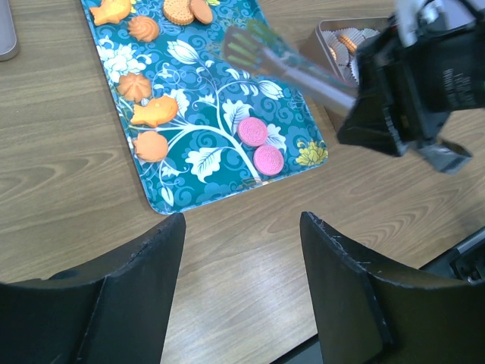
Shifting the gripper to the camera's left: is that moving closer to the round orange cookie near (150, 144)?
Yes
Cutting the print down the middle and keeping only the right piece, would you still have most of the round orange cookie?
No
